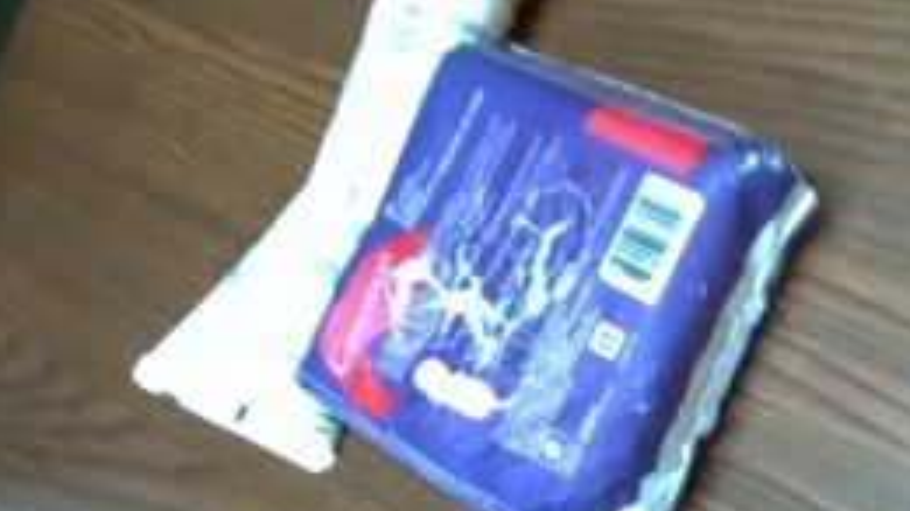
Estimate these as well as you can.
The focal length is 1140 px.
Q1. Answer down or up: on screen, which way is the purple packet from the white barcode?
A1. down

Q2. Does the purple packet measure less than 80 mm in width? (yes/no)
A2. no

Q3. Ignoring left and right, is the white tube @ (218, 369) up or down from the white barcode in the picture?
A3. down

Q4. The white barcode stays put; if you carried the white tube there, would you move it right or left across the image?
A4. right

